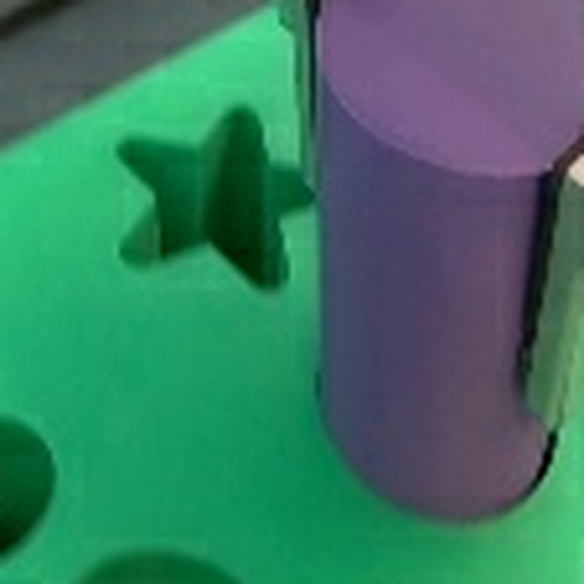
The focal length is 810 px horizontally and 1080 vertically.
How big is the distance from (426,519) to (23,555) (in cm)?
7.4

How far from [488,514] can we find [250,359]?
5.7cm

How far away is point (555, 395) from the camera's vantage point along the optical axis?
121 mm

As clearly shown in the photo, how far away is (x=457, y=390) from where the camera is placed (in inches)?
5.16

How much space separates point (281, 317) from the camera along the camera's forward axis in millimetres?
184

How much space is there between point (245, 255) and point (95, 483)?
4.00 inches

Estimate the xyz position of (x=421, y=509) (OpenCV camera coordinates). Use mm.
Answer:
(25, 31, 152)

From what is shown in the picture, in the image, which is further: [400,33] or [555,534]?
[555,534]

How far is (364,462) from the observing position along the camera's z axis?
0.502 feet

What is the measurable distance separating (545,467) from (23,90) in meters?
0.229

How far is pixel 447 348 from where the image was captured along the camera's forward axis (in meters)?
0.126

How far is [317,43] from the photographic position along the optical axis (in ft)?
0.410

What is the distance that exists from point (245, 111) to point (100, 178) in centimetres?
4.4

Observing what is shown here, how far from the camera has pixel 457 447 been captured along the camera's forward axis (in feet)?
0.456

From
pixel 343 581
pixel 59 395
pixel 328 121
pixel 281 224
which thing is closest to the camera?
pixel 328 121

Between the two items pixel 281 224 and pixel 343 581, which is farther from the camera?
pixel 281 224

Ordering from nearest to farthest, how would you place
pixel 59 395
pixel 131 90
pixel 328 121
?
pixel 328 121, pixel 59 395, pixel 131 90

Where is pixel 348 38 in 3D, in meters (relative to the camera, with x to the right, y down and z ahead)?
(0.009, -0.028, 0.125)

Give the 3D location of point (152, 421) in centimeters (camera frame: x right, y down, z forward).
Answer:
(-2.8, 2.0, 16.6)

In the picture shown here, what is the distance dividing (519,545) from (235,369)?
0.214 ft

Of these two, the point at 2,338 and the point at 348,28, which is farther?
the point at 2,338

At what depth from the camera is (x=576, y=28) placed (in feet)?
0.417

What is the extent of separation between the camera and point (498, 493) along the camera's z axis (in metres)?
0.150
